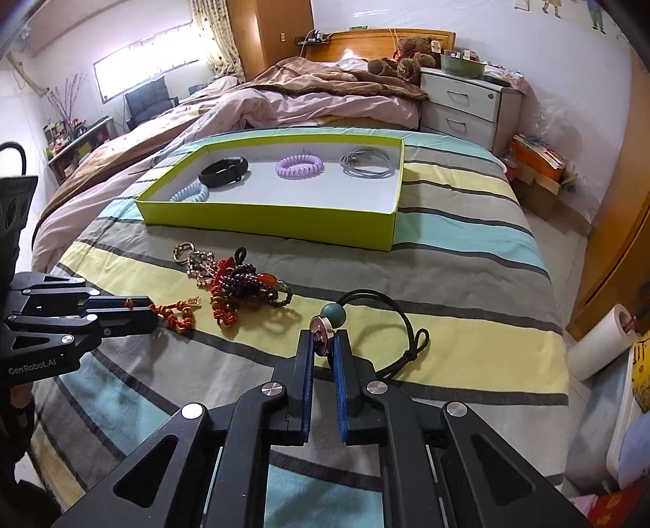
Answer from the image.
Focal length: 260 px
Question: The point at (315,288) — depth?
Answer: roughly 16.8 cm

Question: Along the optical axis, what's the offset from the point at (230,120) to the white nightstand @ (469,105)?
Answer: roughly 14.8 cm

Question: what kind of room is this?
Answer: It looks like a bedroom with a bed, a nightstand and a wardrobe.

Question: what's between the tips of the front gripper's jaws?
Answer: a black cord hair tie with beads

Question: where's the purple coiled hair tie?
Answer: in the green-edged white tray

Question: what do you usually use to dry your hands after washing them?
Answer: a towel

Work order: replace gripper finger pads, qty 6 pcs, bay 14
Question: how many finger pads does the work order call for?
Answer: The work order calls for 6 pcs.

